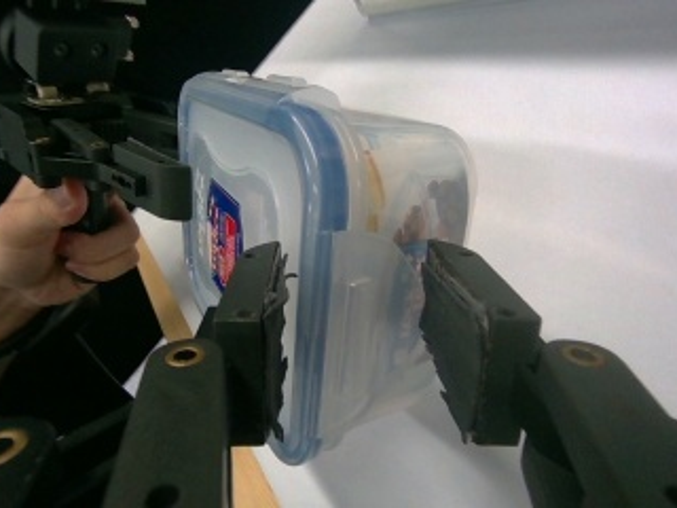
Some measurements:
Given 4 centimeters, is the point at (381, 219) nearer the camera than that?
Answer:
Nope
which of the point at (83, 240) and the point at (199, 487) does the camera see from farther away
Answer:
point at (83, 240)
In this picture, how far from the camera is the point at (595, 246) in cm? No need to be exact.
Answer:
16
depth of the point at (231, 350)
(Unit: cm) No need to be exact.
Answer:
7
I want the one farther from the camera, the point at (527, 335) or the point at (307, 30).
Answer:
point at (307, 30)
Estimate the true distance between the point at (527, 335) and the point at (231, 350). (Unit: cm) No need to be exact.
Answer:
5
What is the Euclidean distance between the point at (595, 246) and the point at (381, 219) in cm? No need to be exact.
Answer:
10
